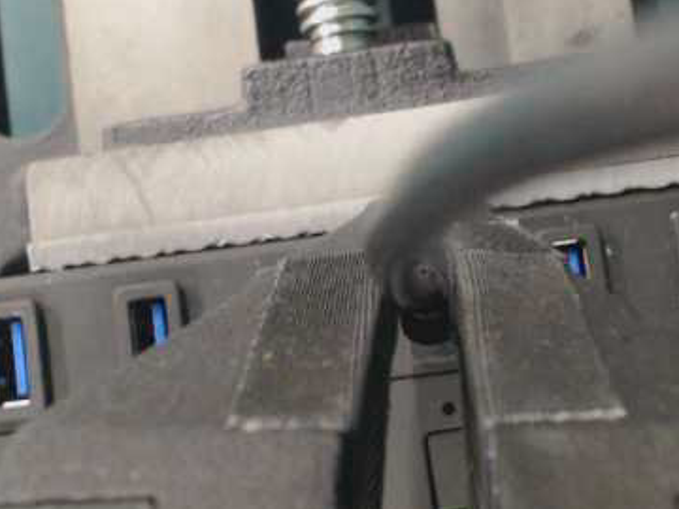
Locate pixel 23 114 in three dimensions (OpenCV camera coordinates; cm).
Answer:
(-6.3, -2.8, 24.8)

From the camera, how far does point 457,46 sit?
21.1 cm

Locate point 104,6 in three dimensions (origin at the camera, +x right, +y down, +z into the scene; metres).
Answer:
(-0.041, -0.043, 0.216)

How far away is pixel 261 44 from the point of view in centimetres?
21.4

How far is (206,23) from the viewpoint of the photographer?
8.42 inches

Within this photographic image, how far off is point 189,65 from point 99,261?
43mm

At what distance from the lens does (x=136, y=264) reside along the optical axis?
0.616 ft

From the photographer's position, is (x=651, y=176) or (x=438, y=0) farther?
(x=438, y=0)

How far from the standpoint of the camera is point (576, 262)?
7.26 inches

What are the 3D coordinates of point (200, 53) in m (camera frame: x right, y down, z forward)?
(-0.024, -0.035, 0.214)

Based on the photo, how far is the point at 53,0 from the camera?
0.250 m

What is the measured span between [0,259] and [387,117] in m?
0.088

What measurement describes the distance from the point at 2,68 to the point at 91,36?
0.135ft

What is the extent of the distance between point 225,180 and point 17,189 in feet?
0.205

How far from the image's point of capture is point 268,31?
21.7 centimetres

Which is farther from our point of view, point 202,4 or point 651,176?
point 202,4

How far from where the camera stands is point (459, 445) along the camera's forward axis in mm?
183

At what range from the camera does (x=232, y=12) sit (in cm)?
21.4

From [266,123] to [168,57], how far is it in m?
0.033
